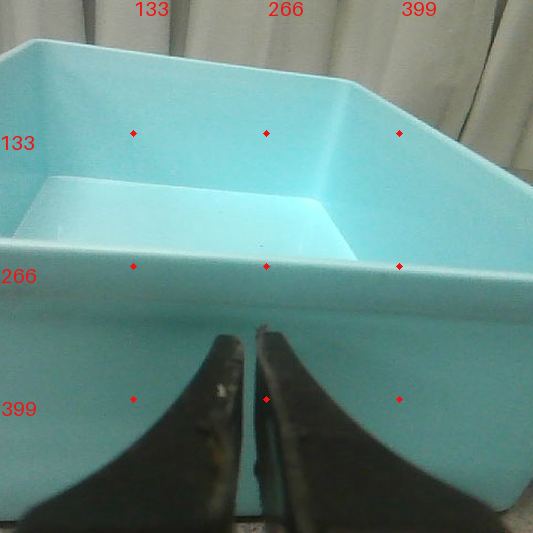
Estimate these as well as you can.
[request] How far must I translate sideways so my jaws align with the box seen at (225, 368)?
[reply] 0.4 centimeters to the left
